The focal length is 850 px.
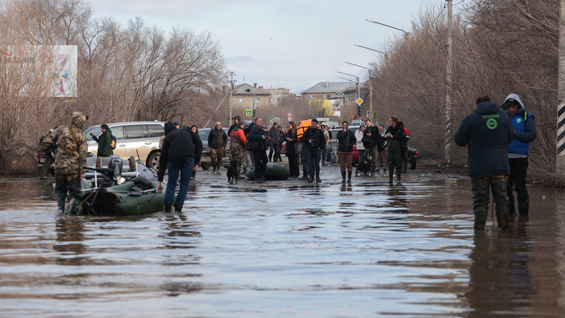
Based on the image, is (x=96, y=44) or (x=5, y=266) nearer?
(x=5, y=266)

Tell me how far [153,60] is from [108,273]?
196ft

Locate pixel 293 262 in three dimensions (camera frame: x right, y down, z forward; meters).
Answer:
(0.11, 1.09, 8.98)

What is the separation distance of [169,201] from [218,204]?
237 cm

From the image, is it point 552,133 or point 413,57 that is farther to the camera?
point 413,57

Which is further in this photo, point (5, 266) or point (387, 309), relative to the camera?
point (5, 266)

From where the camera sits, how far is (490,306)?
21.6 ft

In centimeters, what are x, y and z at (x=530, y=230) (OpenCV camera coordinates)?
(342, 99, 1179)

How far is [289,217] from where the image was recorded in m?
14.1

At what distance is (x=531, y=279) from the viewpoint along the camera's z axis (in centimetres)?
778

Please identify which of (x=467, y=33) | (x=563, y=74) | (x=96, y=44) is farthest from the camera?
(x=96, y=44)

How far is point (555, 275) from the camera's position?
802 cm

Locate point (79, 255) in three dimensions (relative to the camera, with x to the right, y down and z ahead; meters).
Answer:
(-2.27, 1.08, 9.55)

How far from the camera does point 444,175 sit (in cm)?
2872

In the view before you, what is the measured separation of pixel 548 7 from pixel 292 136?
9.74 meters

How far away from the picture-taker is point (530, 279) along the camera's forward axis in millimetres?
7828

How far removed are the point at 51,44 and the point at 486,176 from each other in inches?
1041

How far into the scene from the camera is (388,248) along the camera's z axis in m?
10.0

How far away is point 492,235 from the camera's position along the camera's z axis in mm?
11148

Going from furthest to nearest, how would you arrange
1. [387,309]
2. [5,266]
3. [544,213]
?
[544,213] > [5,266] > [387,309]

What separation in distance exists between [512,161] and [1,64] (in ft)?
75.2

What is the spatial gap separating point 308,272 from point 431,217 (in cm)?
621

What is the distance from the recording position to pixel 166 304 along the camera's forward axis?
6691mm
